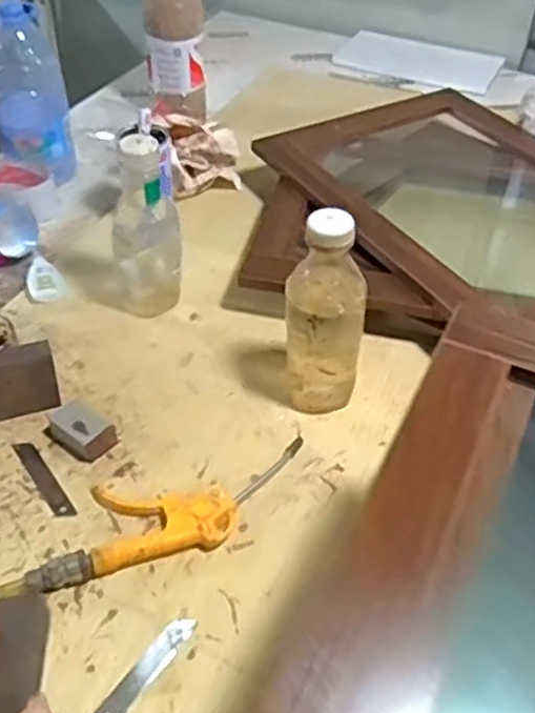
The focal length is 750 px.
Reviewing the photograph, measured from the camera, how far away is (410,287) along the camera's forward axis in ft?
2.59

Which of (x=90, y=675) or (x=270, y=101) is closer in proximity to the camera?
(x=90, y=675)

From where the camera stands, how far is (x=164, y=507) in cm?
63.6

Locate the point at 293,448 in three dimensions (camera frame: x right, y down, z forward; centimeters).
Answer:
(2.4, 8.5, 69.2)

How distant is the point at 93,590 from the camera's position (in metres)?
0.59

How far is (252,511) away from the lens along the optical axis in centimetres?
65.6

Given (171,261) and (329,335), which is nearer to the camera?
(329,335)

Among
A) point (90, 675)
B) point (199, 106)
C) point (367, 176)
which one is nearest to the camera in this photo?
point (90, 675)

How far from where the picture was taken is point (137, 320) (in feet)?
2.72

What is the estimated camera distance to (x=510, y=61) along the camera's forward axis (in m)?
1.42

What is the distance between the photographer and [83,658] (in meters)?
0.55

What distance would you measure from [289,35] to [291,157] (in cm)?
69.7

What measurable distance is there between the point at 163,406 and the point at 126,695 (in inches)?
11.03

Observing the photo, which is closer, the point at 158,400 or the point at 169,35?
the point at 158,400

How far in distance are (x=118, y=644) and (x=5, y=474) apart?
0.641 feet

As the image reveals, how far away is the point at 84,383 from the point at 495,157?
2.099ft

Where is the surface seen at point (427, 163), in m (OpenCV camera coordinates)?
(0.226, -0.273, 1.057)

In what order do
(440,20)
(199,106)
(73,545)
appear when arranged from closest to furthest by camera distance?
1. (73,545)
2. (199,106)
3. (440,20)

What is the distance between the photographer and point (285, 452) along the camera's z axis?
69.0 cm

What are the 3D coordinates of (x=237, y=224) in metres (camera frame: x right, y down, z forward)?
(-0.041, -0.175, 0.988)

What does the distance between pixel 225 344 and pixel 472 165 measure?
47.5 centimetres

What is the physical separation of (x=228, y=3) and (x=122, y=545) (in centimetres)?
132.1

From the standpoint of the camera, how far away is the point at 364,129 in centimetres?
107.1
